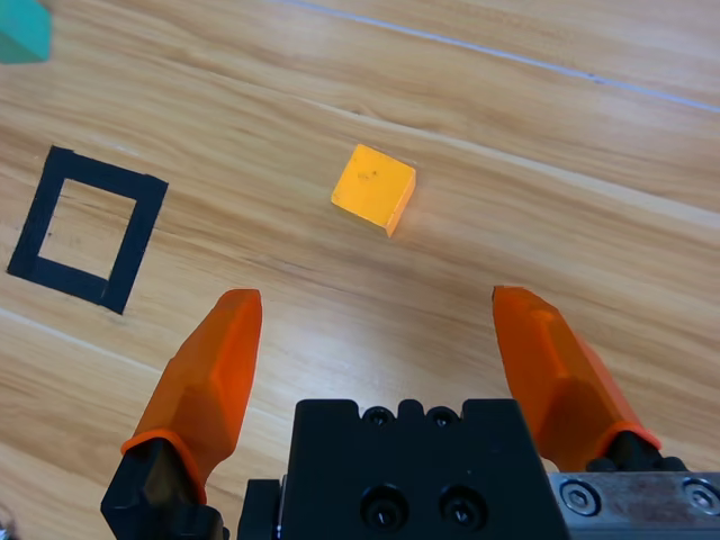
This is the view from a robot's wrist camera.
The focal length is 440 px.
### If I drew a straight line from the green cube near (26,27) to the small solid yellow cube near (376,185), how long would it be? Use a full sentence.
The actual distance between the green cube near (26,27) and the small solid yellow cube near (376,185) is close to 290 mm.

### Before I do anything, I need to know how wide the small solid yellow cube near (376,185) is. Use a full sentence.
The small solid yellow cube near (376,185) has a width of 42 mm.

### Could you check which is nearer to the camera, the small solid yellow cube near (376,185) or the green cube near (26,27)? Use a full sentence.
Depth-wise, of the small solid yellow cube near (376,185) and the green cube near (26,27), the nearer is the small solid yellow cube.

